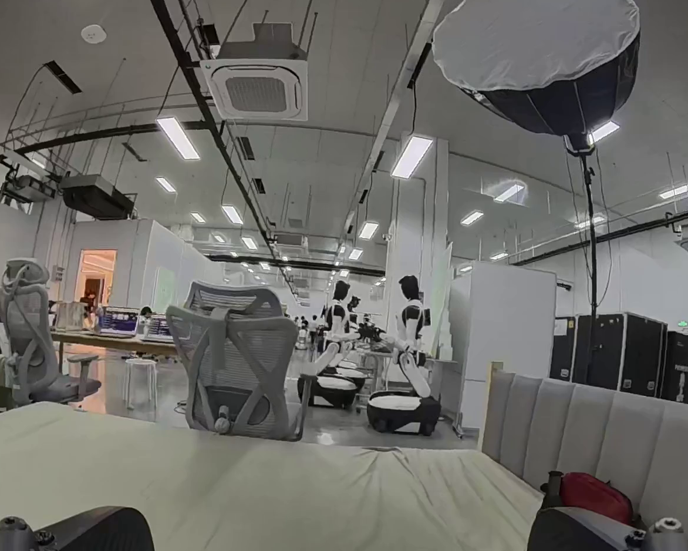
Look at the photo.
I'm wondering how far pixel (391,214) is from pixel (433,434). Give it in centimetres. 559.7
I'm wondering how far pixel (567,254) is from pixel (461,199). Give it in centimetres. 308.3
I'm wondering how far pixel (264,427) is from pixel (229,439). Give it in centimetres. 17.3
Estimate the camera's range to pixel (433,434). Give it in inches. 114.6
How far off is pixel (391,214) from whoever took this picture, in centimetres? 766.2
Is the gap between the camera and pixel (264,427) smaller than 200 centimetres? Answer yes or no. Yes
